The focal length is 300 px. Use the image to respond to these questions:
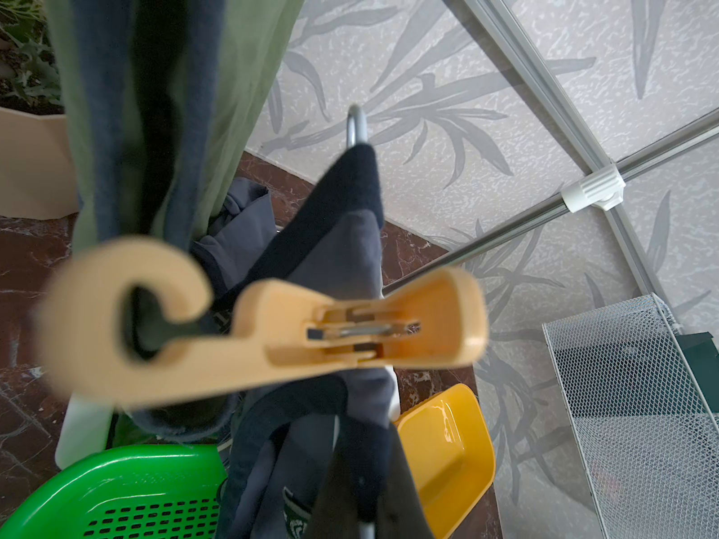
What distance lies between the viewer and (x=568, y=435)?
1.981 ft

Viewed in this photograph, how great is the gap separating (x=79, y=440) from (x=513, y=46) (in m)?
0.63

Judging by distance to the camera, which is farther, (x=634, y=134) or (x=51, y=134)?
(x=634, y=134)

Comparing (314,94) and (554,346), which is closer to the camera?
(314,94)

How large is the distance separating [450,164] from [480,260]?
342 mm

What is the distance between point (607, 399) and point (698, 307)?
22.2cm

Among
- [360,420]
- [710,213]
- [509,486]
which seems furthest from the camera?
[509,486]

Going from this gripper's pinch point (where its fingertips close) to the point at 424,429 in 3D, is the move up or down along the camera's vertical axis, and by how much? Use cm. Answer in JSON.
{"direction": "down", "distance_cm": 22.8}

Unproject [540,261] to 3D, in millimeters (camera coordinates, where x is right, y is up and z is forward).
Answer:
(446, 18, 728)

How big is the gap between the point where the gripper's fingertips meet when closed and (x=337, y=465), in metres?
0.02

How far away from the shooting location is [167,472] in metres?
0.28

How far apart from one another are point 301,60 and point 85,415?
1.528 ft

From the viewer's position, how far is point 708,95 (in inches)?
19.66

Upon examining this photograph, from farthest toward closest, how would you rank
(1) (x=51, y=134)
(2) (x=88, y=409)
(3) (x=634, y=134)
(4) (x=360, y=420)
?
1. (3) (x=634, y=134)
2. (2) (x=88, y=409)
3. (1) (x=51, y=134)
4. (4) (x=360, y=420)

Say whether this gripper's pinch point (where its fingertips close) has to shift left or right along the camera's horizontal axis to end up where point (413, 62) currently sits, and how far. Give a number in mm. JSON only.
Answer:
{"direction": "right", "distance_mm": 78}

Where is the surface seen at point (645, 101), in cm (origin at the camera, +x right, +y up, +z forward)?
(50.1, 27.4, 50.8)

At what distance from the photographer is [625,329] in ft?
1.59

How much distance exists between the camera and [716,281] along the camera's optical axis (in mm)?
489

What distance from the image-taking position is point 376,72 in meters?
0.46

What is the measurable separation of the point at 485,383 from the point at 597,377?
0.961 feet

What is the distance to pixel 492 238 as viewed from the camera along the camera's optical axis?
1.281 feet

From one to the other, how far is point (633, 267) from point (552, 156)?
0.25 meters

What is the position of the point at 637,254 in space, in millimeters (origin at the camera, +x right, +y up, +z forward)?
(536, 27, 561)

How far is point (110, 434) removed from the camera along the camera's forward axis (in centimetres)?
28.3

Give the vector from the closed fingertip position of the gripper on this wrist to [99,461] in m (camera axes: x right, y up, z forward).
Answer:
(-0.197, -0.084, 0.136)

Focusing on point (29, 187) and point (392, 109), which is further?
point (392, 109)

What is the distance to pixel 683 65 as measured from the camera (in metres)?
0.46
